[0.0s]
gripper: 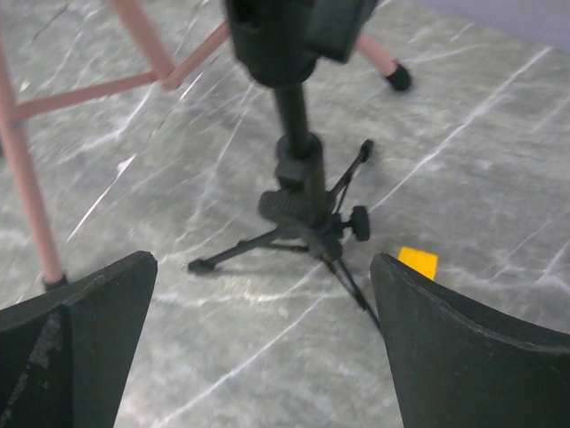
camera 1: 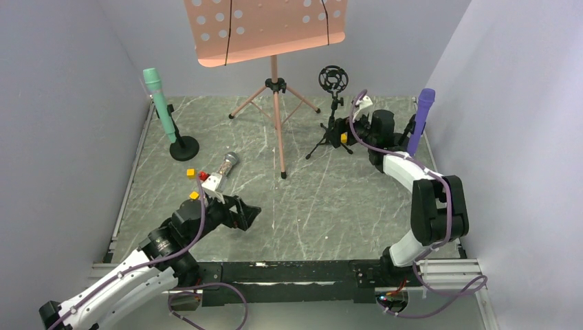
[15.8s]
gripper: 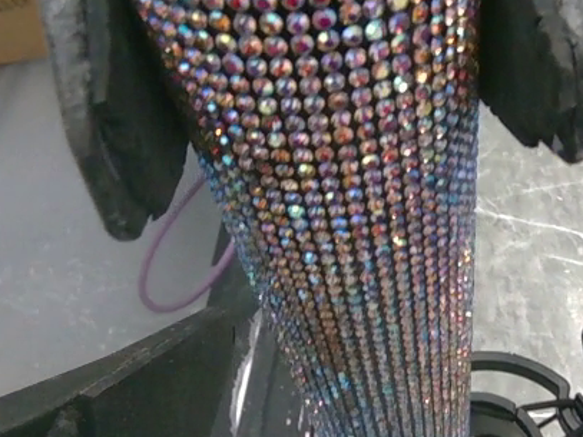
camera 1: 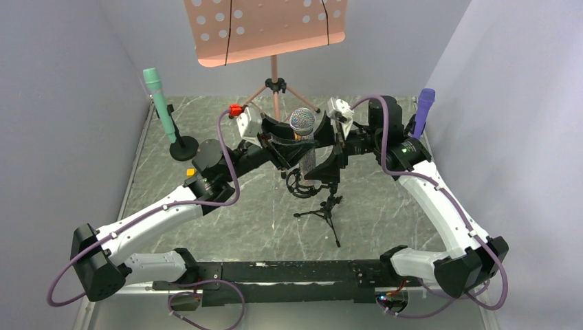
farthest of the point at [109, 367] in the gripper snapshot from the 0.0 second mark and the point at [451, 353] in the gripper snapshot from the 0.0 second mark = point at [109, 367] in the gripper snapshot from the 0.0 second mark
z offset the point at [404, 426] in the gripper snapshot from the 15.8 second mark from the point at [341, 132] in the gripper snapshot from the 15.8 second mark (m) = 0.051
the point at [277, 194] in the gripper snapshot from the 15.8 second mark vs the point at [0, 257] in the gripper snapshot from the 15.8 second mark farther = point at [0, 257] in the gripper snapshot from the 15.8 second mark
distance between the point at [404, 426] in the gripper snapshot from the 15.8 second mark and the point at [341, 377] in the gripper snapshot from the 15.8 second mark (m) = 0.022
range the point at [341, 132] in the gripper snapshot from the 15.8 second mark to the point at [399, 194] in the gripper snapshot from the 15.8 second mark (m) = 0.013
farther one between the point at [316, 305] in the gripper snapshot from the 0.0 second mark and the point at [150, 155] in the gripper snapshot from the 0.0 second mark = point at [150, 155] in the gripper snapshot from the 0.0 second mark
